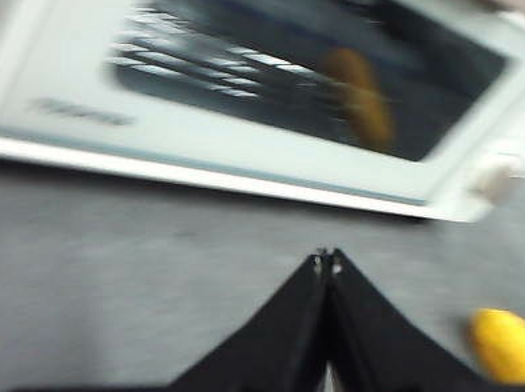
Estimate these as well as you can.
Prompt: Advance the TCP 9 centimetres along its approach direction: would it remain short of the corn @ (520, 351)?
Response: yes

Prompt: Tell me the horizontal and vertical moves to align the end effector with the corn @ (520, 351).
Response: Correction is 11.7 centimetres to the right and 17.7 centimetres down.

